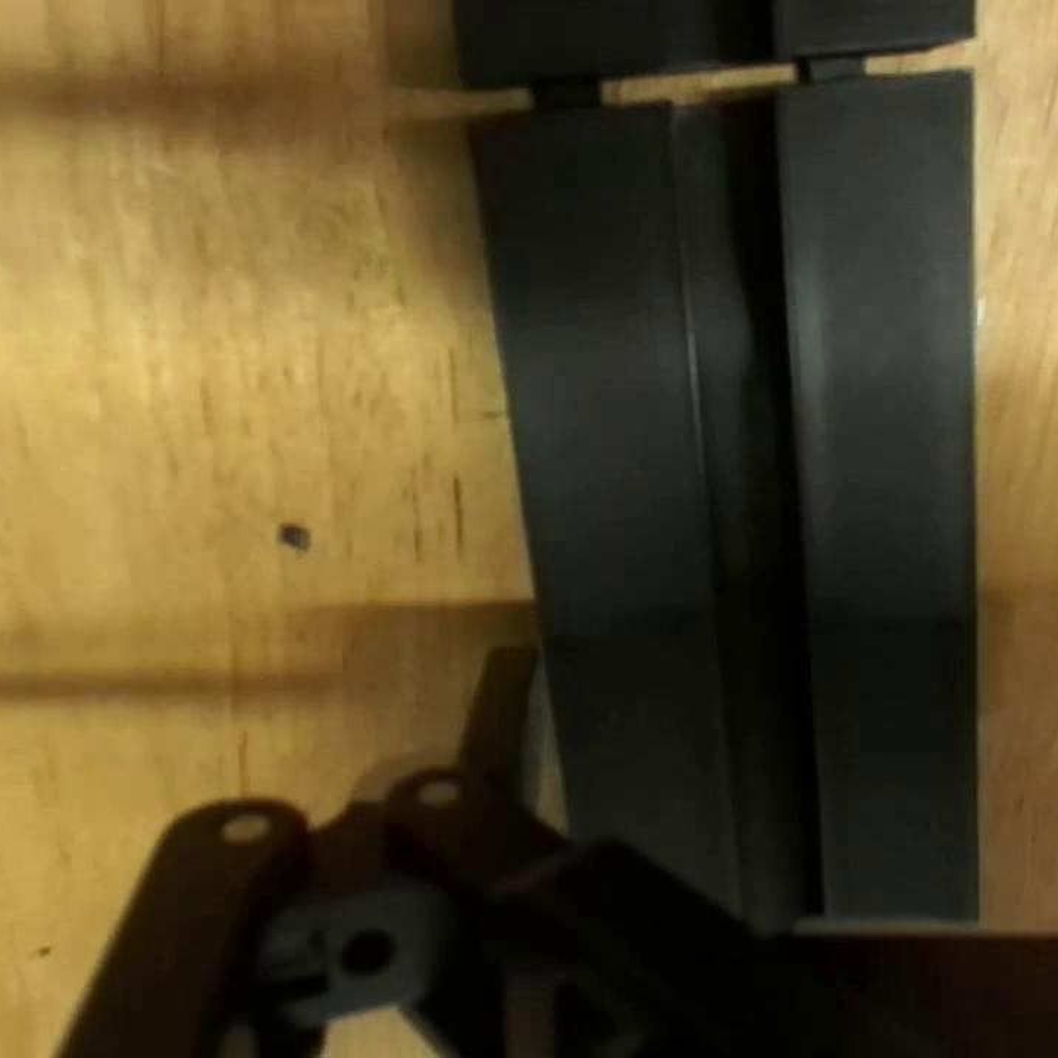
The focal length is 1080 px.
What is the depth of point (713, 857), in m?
0.17
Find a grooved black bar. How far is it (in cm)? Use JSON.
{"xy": [876, 134], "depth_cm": 13.6}
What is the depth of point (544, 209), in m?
0.14
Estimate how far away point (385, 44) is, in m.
0.14
